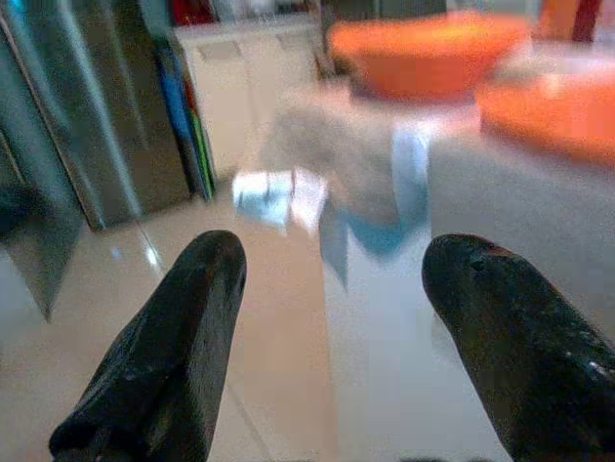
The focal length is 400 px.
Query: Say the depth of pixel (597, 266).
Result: 212 millimeters or so.
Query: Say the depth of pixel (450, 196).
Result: 290 millimeters or so.
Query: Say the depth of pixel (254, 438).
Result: 907 millimeters or so.
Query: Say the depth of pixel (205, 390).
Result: 71 millimeters or so.
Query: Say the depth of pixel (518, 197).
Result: 240 millimeters or so.
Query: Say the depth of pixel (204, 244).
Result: 91 millimeters or so.
